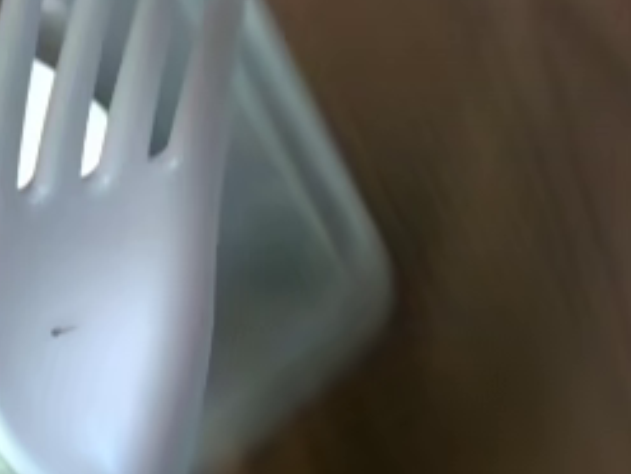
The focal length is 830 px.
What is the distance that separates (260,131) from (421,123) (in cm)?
7.7

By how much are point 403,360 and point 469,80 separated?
0.125 meters

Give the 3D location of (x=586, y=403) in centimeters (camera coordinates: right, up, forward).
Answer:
(12.3, -7.9, 42.2)

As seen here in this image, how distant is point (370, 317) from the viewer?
14.04 inches

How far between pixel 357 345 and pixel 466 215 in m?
0.078

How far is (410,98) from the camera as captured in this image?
370 mm

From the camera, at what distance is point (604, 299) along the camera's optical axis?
42.8cm

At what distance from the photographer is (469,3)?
388mm

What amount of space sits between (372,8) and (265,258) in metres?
0.114

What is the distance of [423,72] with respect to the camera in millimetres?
374

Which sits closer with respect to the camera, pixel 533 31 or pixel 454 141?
pixel 454 141

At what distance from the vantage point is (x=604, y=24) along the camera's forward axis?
1.414 ft

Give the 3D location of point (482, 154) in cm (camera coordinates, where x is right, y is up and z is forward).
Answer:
(6.9, 3.5, 39.0)

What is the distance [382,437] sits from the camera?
14.12 inches

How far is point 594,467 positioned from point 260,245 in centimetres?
20.7

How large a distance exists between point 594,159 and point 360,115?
0.130m

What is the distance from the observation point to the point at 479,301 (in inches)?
15.27

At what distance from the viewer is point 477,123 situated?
15.33 inches

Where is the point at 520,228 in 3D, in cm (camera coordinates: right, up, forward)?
(8.7, 0.3, 40.1)
